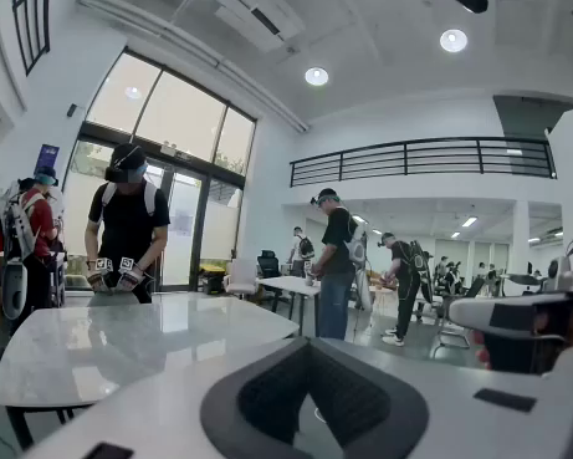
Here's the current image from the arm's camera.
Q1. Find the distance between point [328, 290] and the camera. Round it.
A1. ~161 cm.

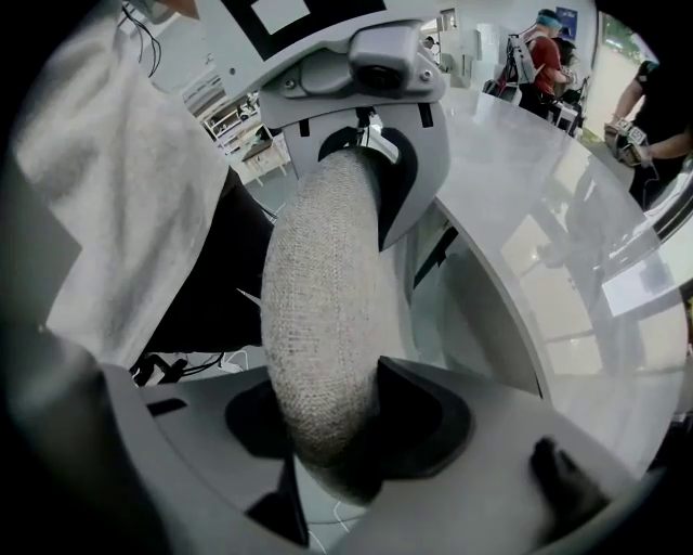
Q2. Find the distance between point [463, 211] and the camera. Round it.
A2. ~13 cm.

